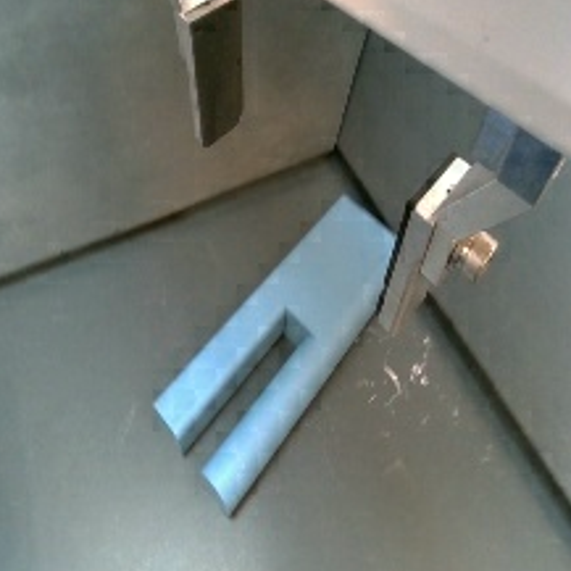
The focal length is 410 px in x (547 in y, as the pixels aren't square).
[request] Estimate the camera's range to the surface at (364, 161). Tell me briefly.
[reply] It's roughly 286 mm from the lens.
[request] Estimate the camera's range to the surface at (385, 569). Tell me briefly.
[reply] It's roughly 183 mm from the lens.
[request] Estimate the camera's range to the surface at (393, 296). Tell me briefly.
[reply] It's roughly 126 mm from the lens.
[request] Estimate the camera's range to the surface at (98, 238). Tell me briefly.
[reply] It's roughly 248 mm from the lens.
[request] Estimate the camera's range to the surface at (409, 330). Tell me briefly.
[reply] It's roughly 243 mm from the lens.
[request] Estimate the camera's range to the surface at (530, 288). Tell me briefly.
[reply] It's roughly 215 mm from the lens.
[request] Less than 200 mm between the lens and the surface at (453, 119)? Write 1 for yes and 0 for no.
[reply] 0
